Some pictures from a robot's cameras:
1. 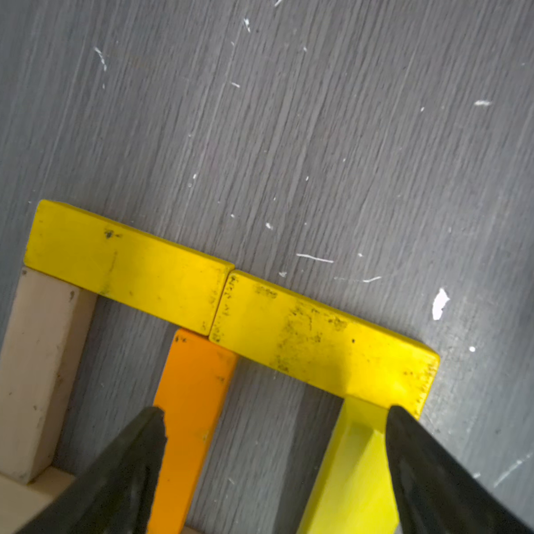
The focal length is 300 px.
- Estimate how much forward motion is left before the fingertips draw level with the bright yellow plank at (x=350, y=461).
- 0.3 inches
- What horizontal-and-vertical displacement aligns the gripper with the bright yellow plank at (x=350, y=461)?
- right 1.3 inches, down 1.2 inches
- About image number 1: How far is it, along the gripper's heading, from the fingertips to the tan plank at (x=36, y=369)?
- 1.3 inches
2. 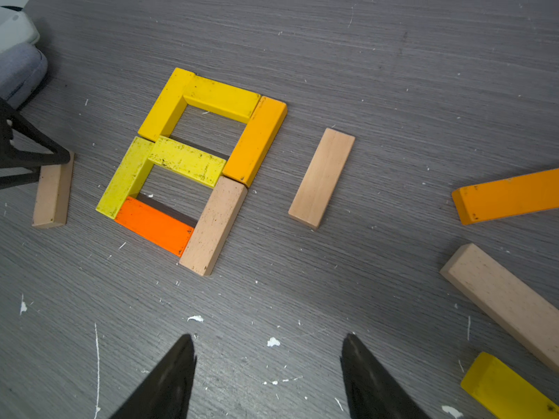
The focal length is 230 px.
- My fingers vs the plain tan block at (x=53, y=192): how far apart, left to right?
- left 10.4 inches
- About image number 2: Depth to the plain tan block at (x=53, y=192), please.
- 10.9 inches
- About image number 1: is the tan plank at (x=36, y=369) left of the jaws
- yes
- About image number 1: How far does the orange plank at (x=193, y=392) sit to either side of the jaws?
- left 1.2 inches
